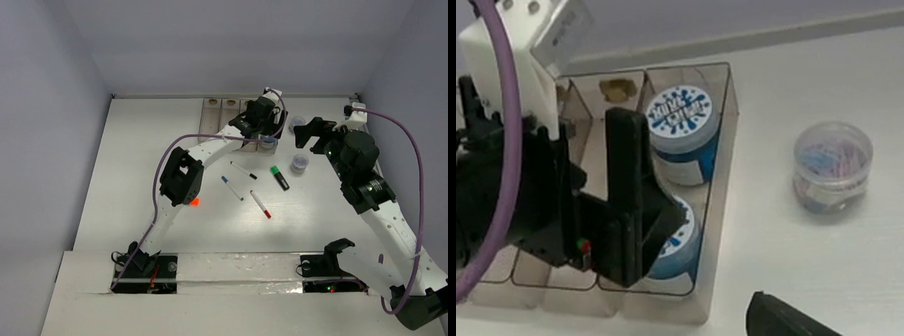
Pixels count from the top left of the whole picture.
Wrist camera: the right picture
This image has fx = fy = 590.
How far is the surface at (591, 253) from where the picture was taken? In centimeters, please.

About 33.4 cm

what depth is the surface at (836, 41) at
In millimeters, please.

About 622 mm

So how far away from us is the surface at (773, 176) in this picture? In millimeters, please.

About 541 mm

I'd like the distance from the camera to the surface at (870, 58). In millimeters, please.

About 597 mm

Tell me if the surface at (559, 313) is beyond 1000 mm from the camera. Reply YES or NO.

NO

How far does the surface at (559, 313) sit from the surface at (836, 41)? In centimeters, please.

About 38.1 cm

